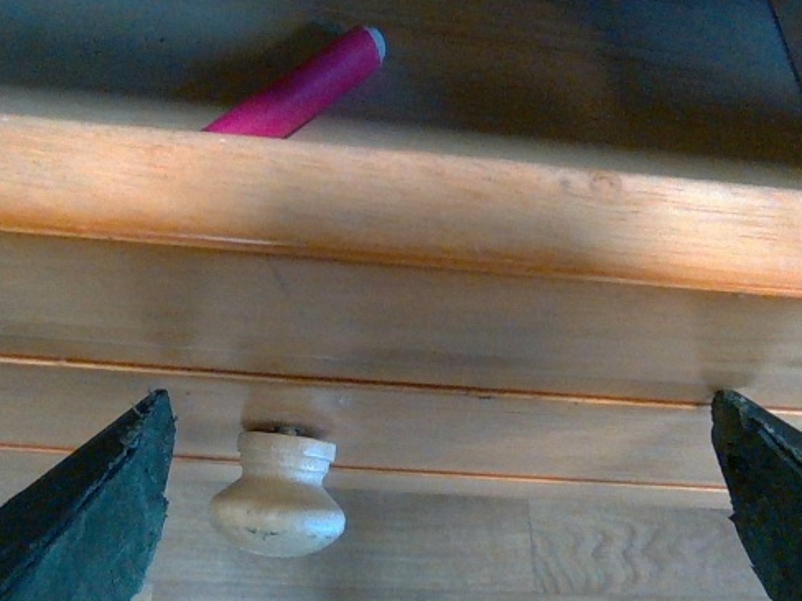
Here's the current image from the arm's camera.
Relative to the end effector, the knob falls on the left.
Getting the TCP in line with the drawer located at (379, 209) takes 8 millimetres to the left and 41 millimetres up.
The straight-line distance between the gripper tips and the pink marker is 117 millimetres.
